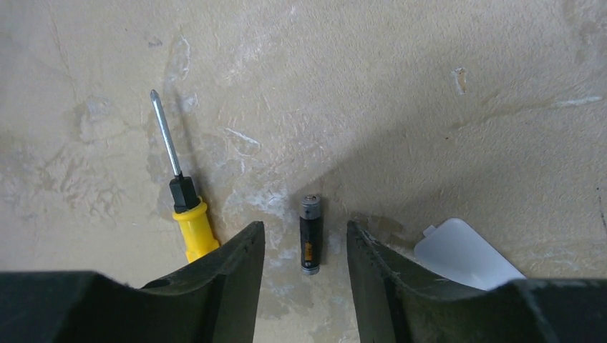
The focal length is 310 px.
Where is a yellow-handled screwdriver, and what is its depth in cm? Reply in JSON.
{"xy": [185, 197], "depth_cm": 17.0}
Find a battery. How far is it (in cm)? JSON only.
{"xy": [311, 234], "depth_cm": 15.4}
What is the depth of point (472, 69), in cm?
11.1
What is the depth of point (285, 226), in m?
0.168
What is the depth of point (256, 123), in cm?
15.4
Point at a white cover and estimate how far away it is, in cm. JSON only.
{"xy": [465, 254], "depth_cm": 13.2}
